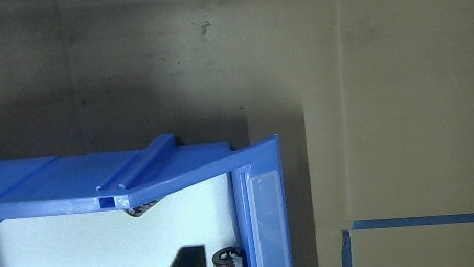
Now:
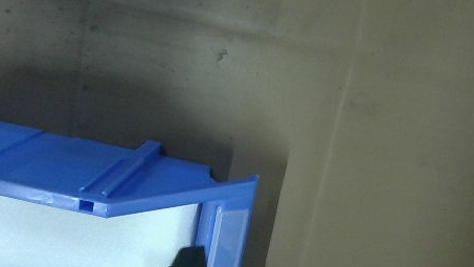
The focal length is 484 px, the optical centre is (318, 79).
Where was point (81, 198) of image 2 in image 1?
[99, 196]
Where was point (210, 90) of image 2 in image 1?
[206, 66]
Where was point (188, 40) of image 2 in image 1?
[168, 22]
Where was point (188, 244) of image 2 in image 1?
[232, 224]
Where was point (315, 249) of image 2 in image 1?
[359, 194]
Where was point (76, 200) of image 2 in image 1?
[96, 199]
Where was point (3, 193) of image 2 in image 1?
[25, 214]
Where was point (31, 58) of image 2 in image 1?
[24, 88]
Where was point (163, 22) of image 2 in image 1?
[138, 12]
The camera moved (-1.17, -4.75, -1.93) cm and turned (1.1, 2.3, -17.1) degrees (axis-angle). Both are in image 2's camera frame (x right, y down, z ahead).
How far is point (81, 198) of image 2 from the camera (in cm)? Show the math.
In image 1: (99, 196)
Lens distortion: small
Without the rotation = (99, 196) rotated by (-1.1, -2.3, 17.1) degrees = (48, 134)
Shift in y = 134 - 198 = -64 px
Pixels from centre = 134 - 79 = 55 px
Depth = (focal length × move down - pixels from centre × move ahead) / shift = (484 × (-4.75) - 55 × (-1.93)) / (-64) = (-2299 - (-106.15)) / (-64) = -2192.85 / (-64) = 34.3 cm
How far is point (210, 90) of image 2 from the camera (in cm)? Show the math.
In image 1: (206, 66)
Lens distortion: small
Without the rotation = (206, 66) rotated by (-1.1, -2.3, 17.1) degrees = (193, 40)
Shift in y = 40 - 90 = -50 px
Pixels from centre = 40 - 79 = -39 px
Depth = (focal length × move down - pixels from centre × move ahead) / shift = (484 × (-4.75) - (-39) × (-1.93)) / (-50) = (-2299 - 75.27) / (-50) = -2374.27 / (-50) = 47.5 cm
